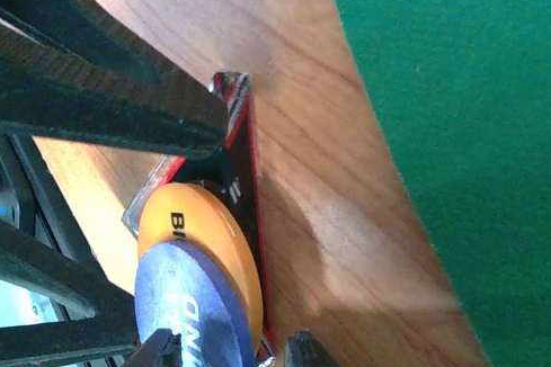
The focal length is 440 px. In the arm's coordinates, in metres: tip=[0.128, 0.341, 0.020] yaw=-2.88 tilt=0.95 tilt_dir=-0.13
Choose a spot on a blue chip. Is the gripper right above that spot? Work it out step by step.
Blue chip: at (184, 294)
Spot straight below the gripper: (237, 347)
Error right in the picture ~ -0.010 m
Error up in the picture ~ 0.011 m
Picture right, in the arm's axes = (cos(yaw), sin(yaw)) = (cos(-2.88), sin(-2.88)) = (-0.966, -0.259)
Picture up, in the arm's axes = (-sin(yaw), cos(yaw)) = (0.259, -0.966)
Move = error right * picture right + error up * picture up = -0.010 * (-0.966, -0.259) + 0.011 * (0.259, -0.966) = (0.013, -0.008) m
New position = tip + move = (0.128, 0.341) + (0.013, -0.008) = (0.141, 0.333) m
Distance to move = sqrt(0.013**2 + (-0.008)**2) = 0.015 m
Lined up (within 0.02 m)? 0.015 < 0.02, so yes
